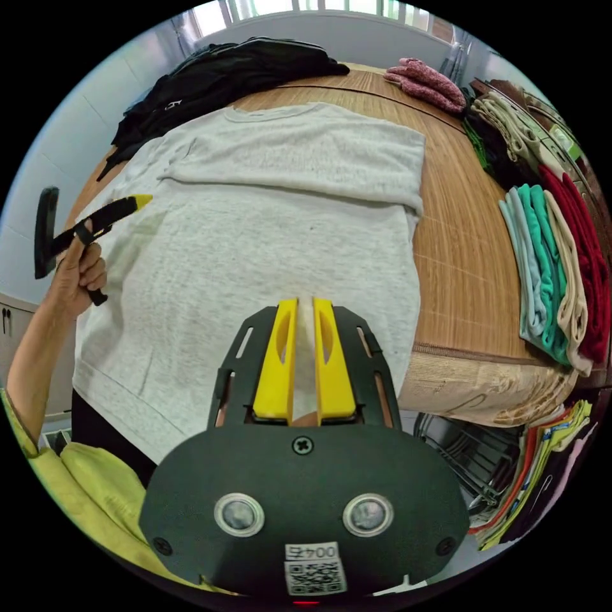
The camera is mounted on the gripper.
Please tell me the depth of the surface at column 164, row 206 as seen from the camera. The camera is 225 mm from the surface at column 164, row 206.
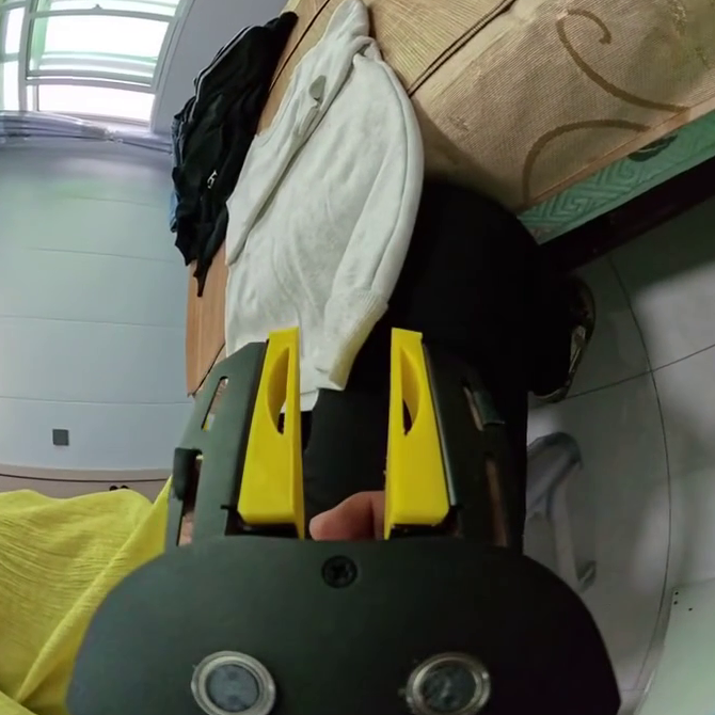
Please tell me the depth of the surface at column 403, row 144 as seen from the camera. The camera is 213 mm from the surface at column 403, row 144.
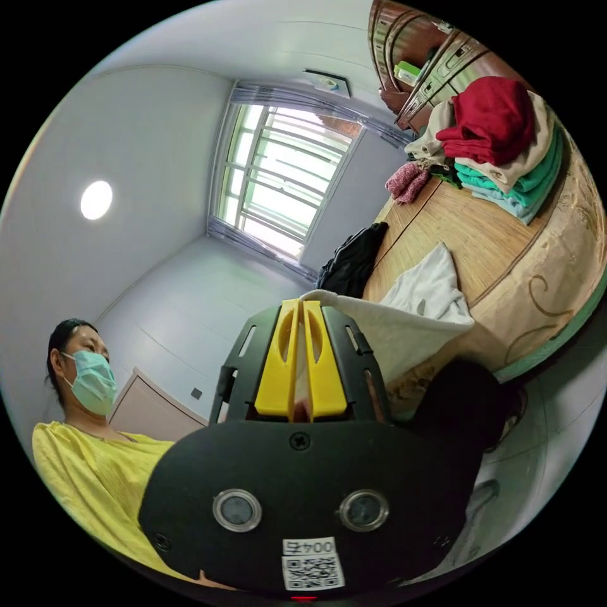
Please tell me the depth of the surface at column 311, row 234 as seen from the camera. The camera is 2793 mm from the surface at column 311, row 234.
